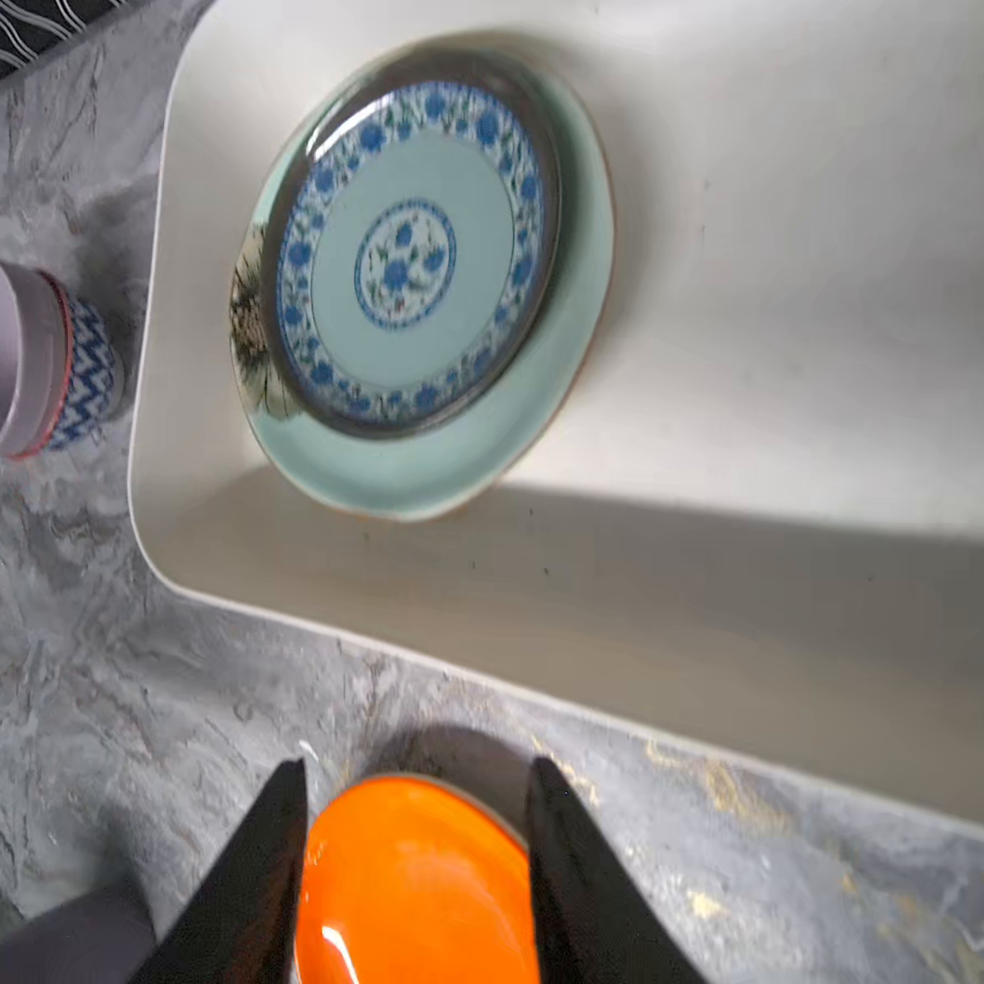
up-down alignment to the orange plate @ [416, 872], tool frame: 18.3 cm down
jaw tip to the teal flower-patterned plate @ [411, 229] distance: 21.9 cm
gripper approach distance the orange plate @ [416, 872]: 9.1 cm
the orange plate @ [416, 872] offset from gripper (L/R): 0.3 cm right
